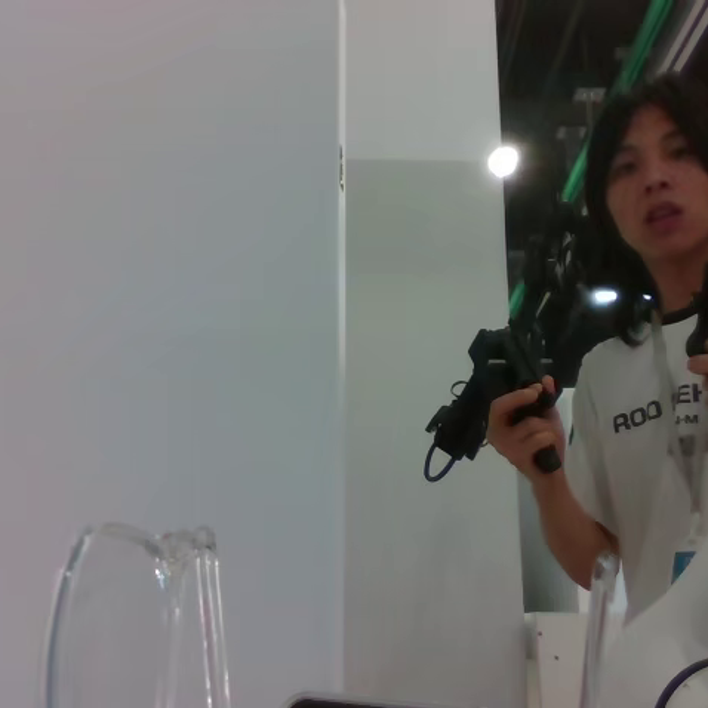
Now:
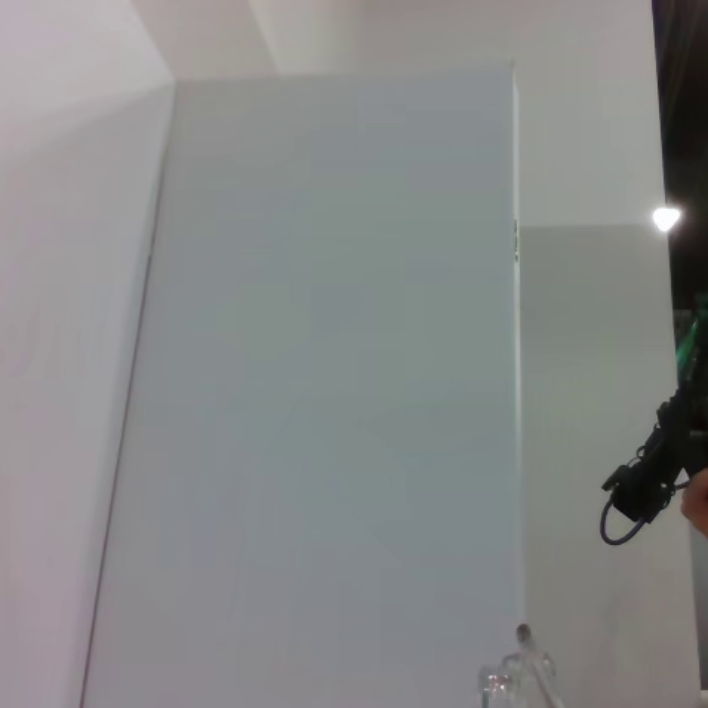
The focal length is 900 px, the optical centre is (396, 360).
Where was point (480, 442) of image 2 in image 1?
[302, 379]
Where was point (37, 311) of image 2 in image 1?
out of view
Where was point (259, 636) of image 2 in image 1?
[58, 590]
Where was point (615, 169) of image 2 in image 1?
[453, 105]
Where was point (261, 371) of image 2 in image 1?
[59, 303]
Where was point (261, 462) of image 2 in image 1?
[60, 404]
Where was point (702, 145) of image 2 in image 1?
[541, 88]
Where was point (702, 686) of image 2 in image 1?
[525, 610]
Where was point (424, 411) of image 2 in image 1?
[242, 347]
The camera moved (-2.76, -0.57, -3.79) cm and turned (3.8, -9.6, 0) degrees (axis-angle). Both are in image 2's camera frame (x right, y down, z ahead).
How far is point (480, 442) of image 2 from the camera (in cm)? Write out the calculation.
Match in image 1: (302, 379)
Lens distortion: small
Corrected for the turn = (302, 379) rotated by (-3.8, 9.6, 0) degrees = (453, 439)
Shift in x = 453 - 480 = -27 px
Pixels from centre = 453 - 396 = 57 px
Depth = (focal length × move right - pixels from centre × move ahead) / shift = (900 × (-2.76) - 57 × (-3.79)) / (-27) = (-2484 - (-216.03)) / (-27) = -2267.97 / (-27) = 84.0 cm
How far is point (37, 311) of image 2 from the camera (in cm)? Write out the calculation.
Match in image 1: out of view, so can't triangulate
Estimated depth ≈ 74.5 cm
